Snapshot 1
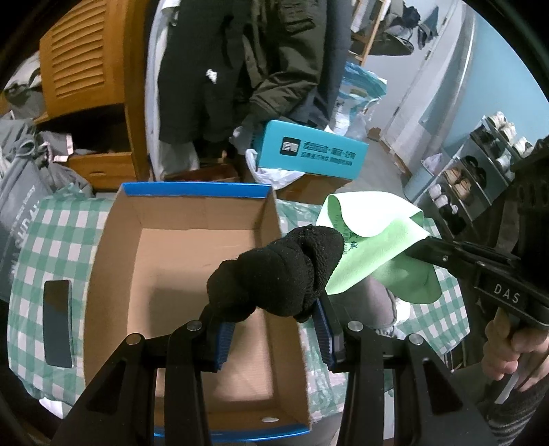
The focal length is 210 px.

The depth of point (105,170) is 616mm.
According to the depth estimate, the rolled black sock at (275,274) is 89mm from the camera.
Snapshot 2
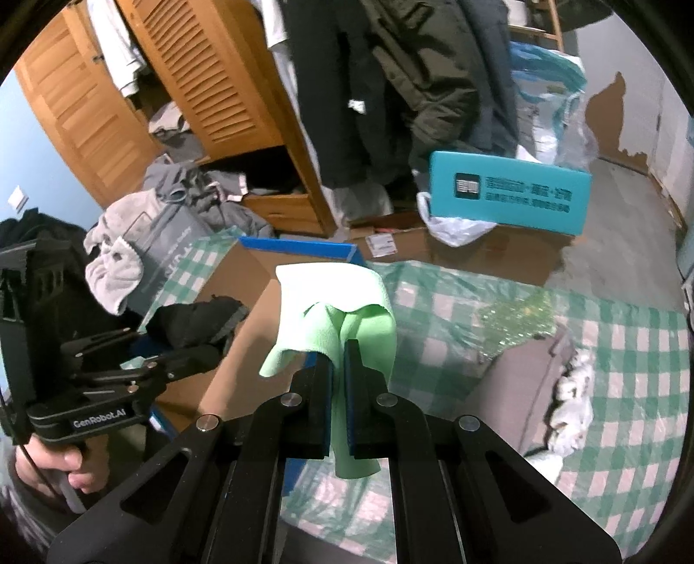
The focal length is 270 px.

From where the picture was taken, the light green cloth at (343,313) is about 132mm away.
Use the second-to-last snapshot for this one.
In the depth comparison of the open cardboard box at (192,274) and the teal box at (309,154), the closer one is the open cardboard box.
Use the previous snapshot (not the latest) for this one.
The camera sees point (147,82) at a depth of 411mm.
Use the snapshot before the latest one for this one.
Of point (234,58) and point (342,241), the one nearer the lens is point (342,241).
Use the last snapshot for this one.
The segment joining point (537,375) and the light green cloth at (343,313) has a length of 251mm.
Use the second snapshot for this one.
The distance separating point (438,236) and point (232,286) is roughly 409mm.
